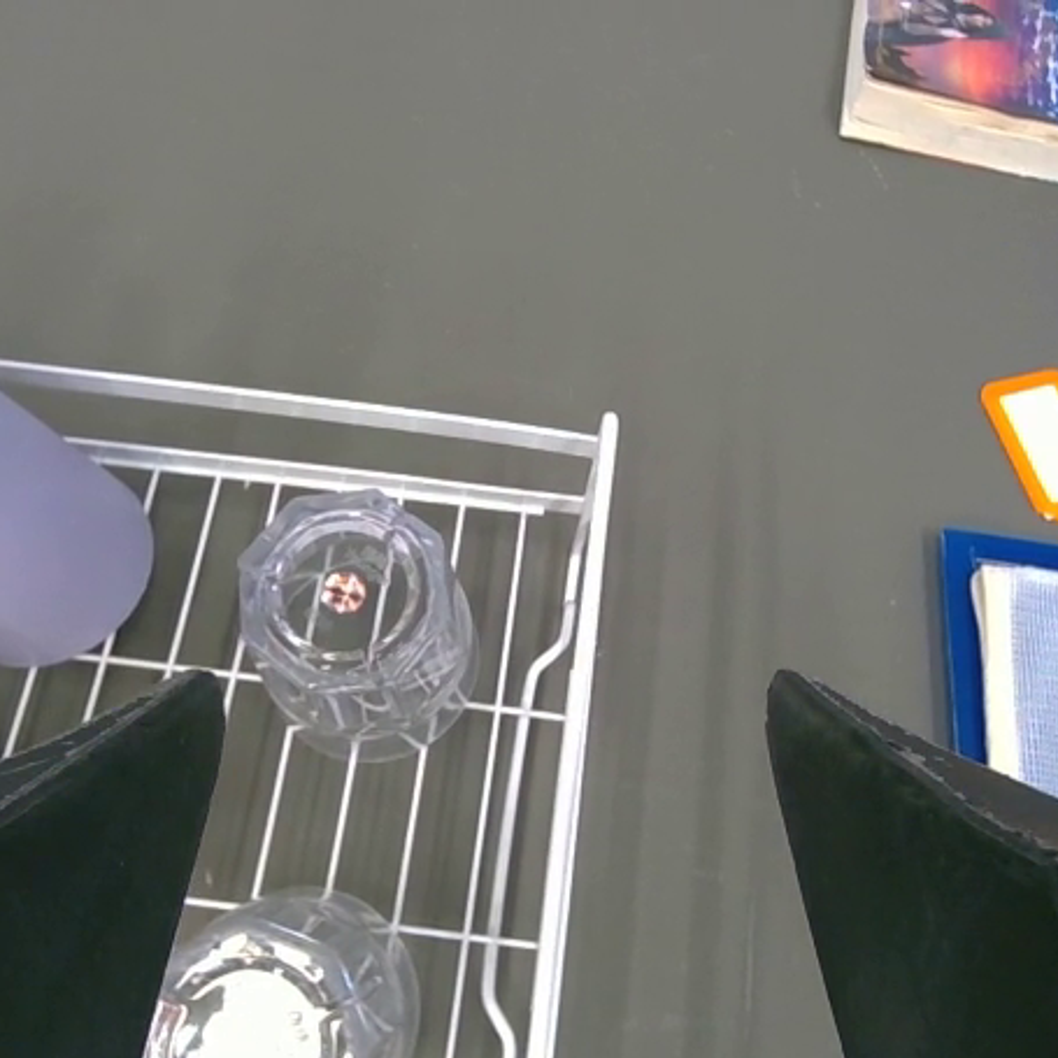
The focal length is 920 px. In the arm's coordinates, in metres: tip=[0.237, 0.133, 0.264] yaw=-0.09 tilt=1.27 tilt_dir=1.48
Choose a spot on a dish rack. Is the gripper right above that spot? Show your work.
Dish rack: pixel (452, 838)
Where the gripper would land: (488, 848)
Error right in the image ≈ -0.014 m
Error up in the image ≈ 0.004 m
Image right, in the arm's axes = (cos(yaw), sin(yaw)) = (cos(-0.09), sin(-0.09)) = (0.996, -0.090)
Image up, in the arm's axes = (-sin(yaw), cos(yaw)) = (0.090, 0.996)
Move = error right * image right + error up * image up = -0.014 * (0.996, -0.090) + 0.004 * (0.090, 0.996) = (-0.014, 0.005) m
New position = tip + move = (0.237, 0.133) + (-0.014, 0.005) = (0.223, 0.138) m
Distance to move = sqrt((-0.014)^2 + 0.005^2) = 0.015 m
Lined up (within 0.02 m)? 0.015 < 0.02, so yes
